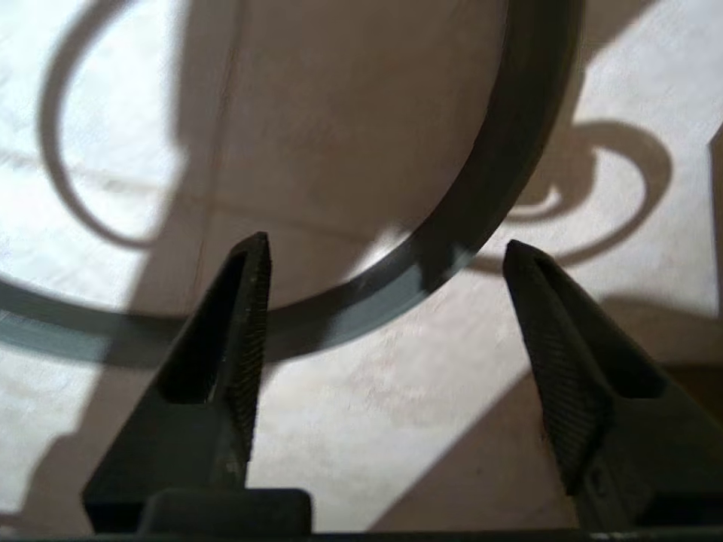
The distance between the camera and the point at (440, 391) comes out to 278 millimeters.
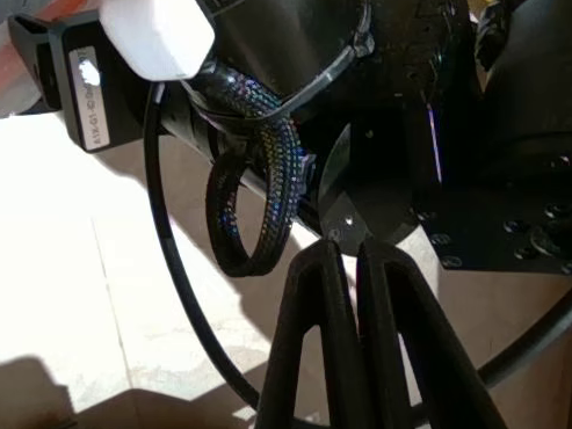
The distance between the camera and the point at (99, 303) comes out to 758 millimeters.
